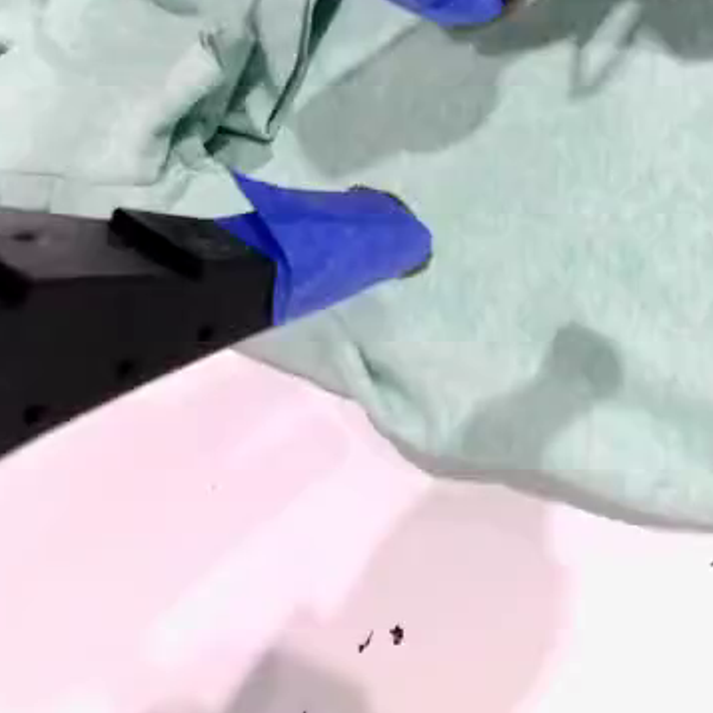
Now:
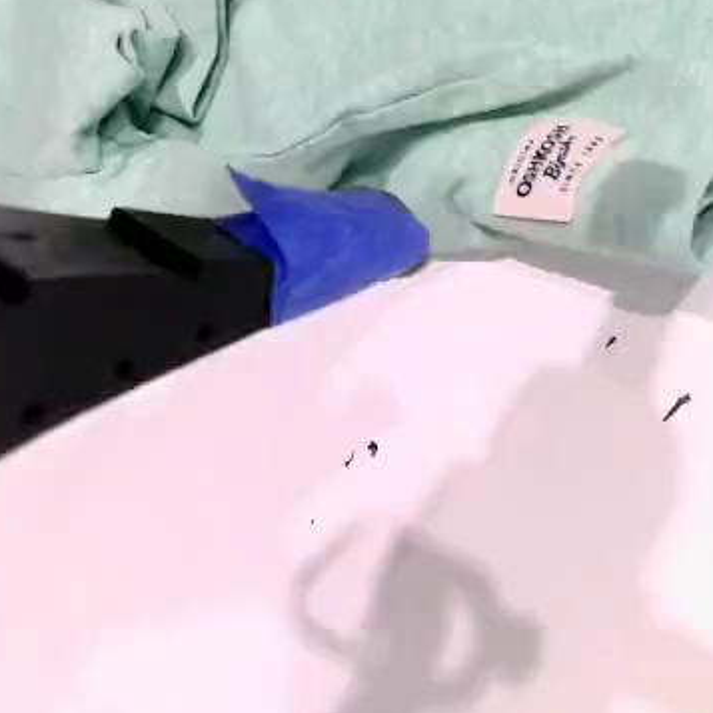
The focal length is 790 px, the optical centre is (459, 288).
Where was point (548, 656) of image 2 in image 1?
out of view
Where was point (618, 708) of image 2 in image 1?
out of view
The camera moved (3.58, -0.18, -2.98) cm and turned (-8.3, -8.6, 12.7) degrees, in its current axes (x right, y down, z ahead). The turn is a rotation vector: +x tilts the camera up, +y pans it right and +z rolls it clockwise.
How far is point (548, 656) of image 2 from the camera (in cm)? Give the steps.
Same point in image 1: out of view, so can't triangulate
Depth by eye ≈ 14.9 cm
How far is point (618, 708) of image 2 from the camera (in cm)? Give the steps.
Same point in image 1: out of view, so can't triangulate
Depth by eye ≈ 13.9 cm
